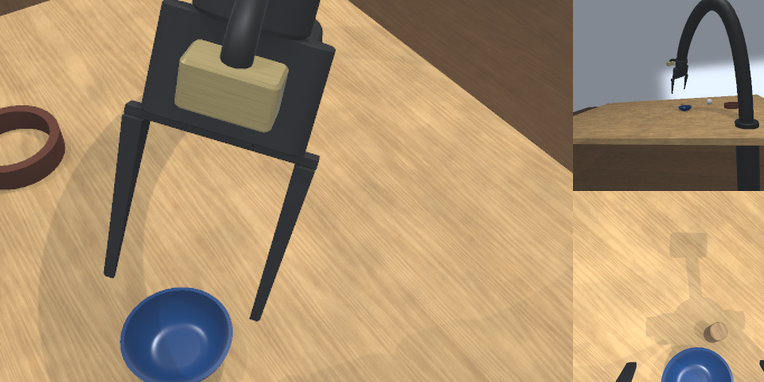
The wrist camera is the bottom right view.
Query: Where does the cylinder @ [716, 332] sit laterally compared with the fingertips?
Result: 2.9 centimeters right
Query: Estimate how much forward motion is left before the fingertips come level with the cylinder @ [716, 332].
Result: 10.2 centimeters
